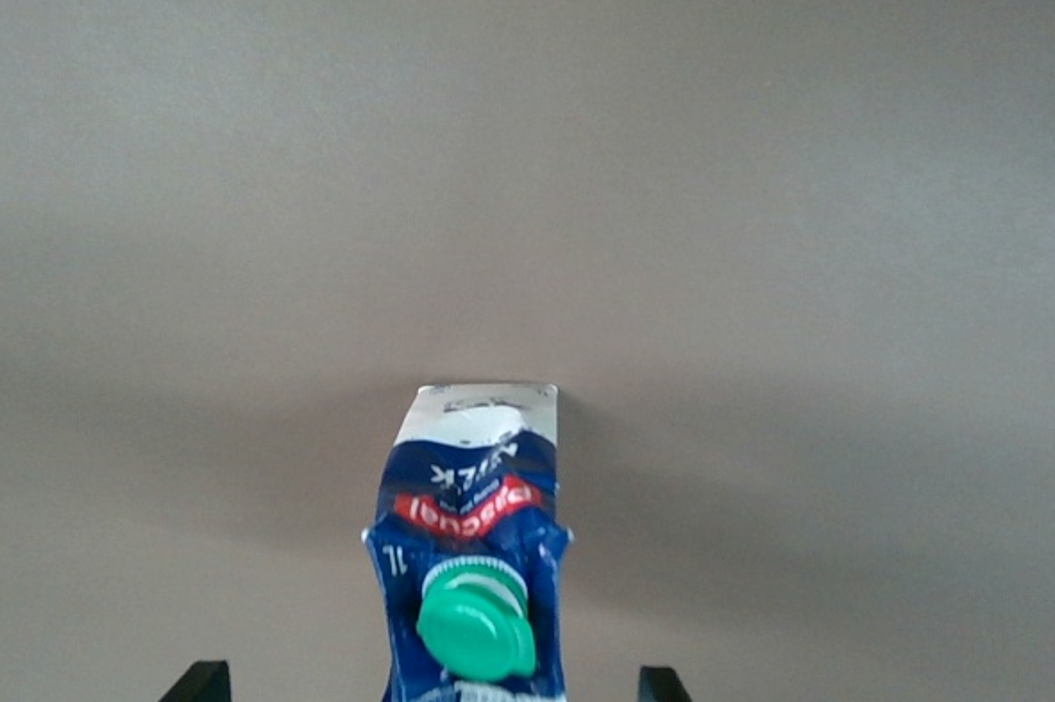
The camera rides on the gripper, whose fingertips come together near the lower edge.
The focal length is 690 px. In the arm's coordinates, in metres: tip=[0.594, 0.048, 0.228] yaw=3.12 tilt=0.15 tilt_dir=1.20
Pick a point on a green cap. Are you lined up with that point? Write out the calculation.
Green cap: at (472, 626)
Where the gripper would land: (452, 618)
Gap right in the image ≈ 0.006 m
Gap up in the image ≈ -0.002 m
Image right, in the arm's axes = (cos(yaw), sin(yaw)) = (cos(3.12), sin(3.12)) = (-1.000, 0.022)
Image up, in the arm's axes = (-sin(yaw), cos(yaw)) = (-0.022, -1.000)
Move = gap right × image right + gap up × image up = 0.006 × (-1.000, 0.022) + (-0.002) × (-0.022, -1.000) = (-0.006, 0.002) m
Goal = tip + move = (0.594, 0.048) + (-0.006, 0.002) = (0.588, 0.050) m
Distance to move = √((-0.006)² + 0.002²) = 0.006 m
Lined up (within 0.02 m)? 0.006 < 0.02, so yes
